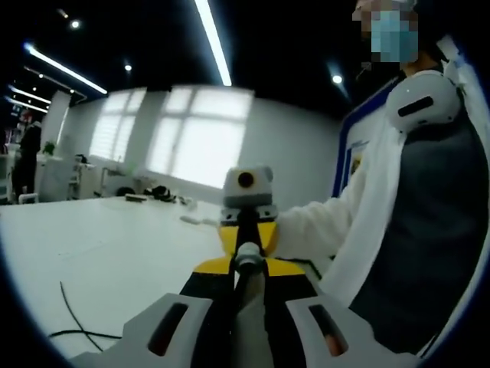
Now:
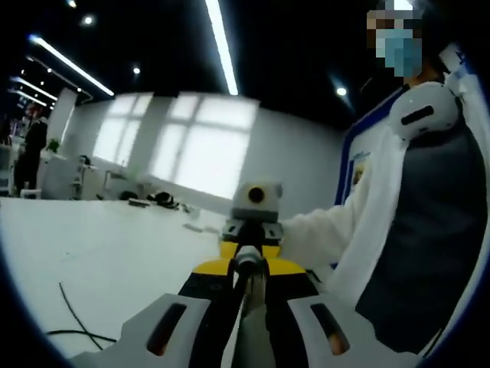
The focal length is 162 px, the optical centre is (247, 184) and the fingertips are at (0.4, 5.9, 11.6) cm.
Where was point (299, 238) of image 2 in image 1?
[297, 230]
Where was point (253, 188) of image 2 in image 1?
[242, 173]
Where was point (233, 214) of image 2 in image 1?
[227, 202]
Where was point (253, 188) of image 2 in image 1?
[242, 174]
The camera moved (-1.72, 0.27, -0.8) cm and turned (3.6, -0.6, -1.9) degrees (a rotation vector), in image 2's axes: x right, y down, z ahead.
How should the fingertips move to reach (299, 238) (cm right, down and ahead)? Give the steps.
Same point in image 1: (297, 230)
Lens distortion: small
Corrected for the turn = (297, 230) rotated by (-3.6, 0.6, 1.9) degrees = (298, 243)
Parallax in y = 243 - 238 = 5 px, too small to triangulate
Depth by eye: about 34.7 cm
Right of the camera: about 12.2 cm
Down from the camera: about 12.5 cm
Offset = (right, down, depth) - fingertips = (12.2, 12.5, 34.7) - (0.4, 5.9, 11.6) = (11.8, 6.6, 23.1) cm
Would closing now pinch that exact spot? no
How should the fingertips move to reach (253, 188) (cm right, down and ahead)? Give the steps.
Same point in image 1: (242, 173)
Lens distortion: small
Corrected for the turn = (242, 173) rotated by (-3.6, 0.6, 1.9) degrees = (244, 183)
Parallax in x = 244 - 253 = -9 px, too small to triangulate
Depth by eye: about 24.8 cm
Right of the camera = (x - centre x) * depth / focal length = (253 - 247) * 24.8 / 162 = 0.9 cm
Down from the camera = (y - centre y) * depth / focal length = (188 - 184) * 24.8 / 162 = 0.6 cm
Offset = (right, down, depth) - fingertips = (0.9, 0.6, 24.8) - (0.4, 5.9, 11.6) = (0.5, -5.3, 13.2) cm
Would closing now pinch that exact spot? no
